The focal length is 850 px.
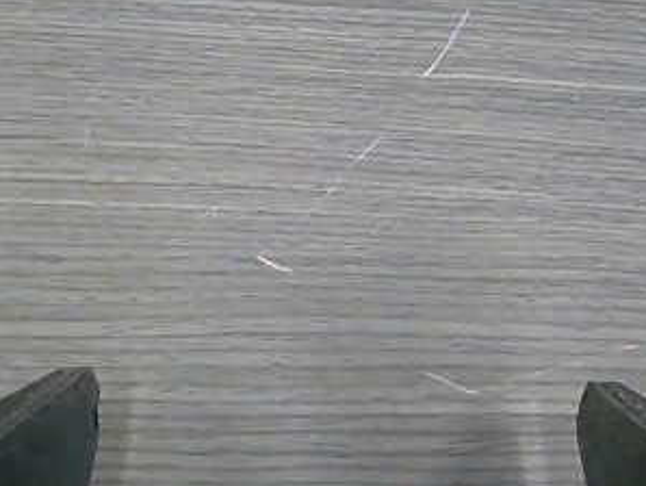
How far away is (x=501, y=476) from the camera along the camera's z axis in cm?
17.2

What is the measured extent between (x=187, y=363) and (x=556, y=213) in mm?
95

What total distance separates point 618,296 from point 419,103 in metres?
0.069

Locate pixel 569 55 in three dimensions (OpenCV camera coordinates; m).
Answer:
(0.067, -0.050, 0.231)

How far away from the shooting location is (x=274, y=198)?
0.199 m

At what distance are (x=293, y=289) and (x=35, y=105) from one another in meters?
0.077

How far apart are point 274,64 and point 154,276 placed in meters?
0.066

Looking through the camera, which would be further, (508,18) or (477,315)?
(508,18)

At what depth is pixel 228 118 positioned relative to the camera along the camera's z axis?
20.9cm

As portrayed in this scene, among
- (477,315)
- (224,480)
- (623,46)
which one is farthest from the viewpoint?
(623,46)

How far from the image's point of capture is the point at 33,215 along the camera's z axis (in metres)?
0.191

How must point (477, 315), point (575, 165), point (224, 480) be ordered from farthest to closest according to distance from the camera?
point (575, 165) → point (477, 315) → point (224, 480)

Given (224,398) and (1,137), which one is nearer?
(224,398)

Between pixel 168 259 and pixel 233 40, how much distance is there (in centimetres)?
6.5

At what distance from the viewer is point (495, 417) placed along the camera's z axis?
0.178 metres

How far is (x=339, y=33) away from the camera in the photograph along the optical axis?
226mm

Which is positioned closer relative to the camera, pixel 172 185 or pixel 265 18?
pixel 172 185

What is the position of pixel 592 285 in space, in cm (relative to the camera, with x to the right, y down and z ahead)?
(6.3, 1.0, 19.7)

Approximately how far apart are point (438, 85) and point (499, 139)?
0.071ft

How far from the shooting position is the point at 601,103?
224mm

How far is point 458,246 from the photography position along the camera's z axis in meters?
0.198

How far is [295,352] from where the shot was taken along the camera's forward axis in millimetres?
181

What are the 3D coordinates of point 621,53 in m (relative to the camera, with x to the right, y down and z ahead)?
(0.082, -0.052, 0.234)
